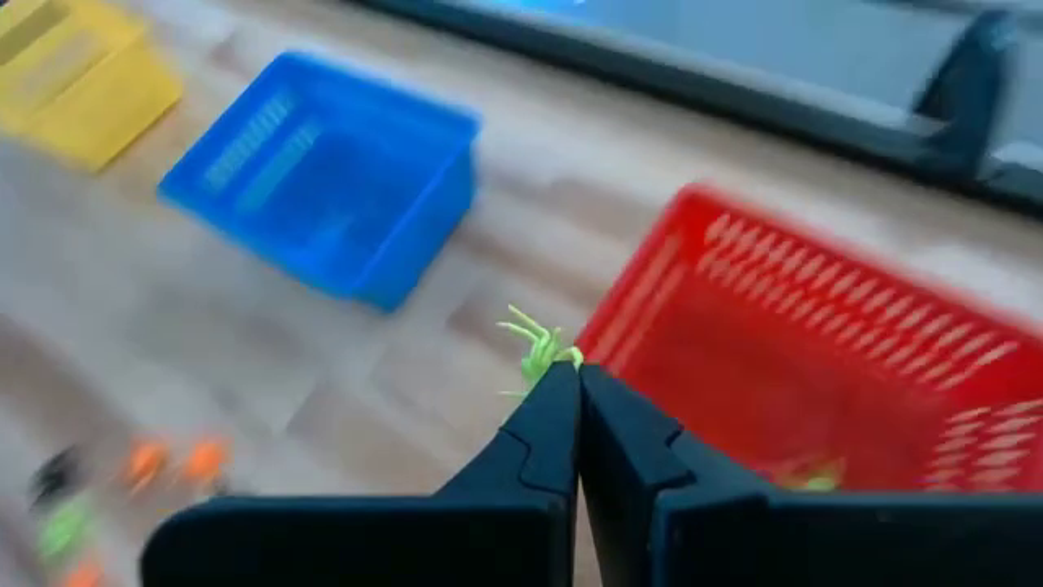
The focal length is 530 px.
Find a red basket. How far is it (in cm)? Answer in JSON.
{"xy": [812, 361], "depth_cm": 24.6}
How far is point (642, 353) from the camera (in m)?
0.26
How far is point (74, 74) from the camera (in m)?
0.45
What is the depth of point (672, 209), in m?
0.23
